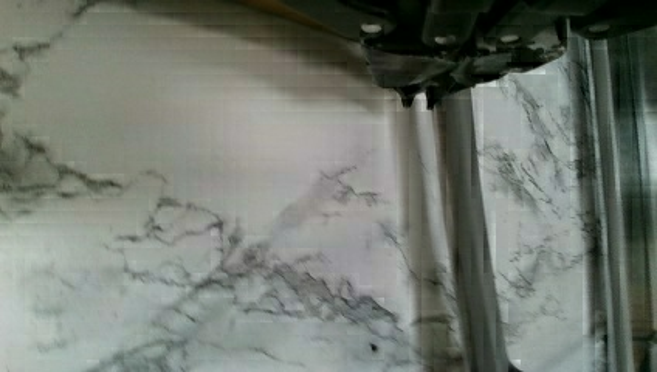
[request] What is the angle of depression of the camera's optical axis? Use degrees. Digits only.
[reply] 52
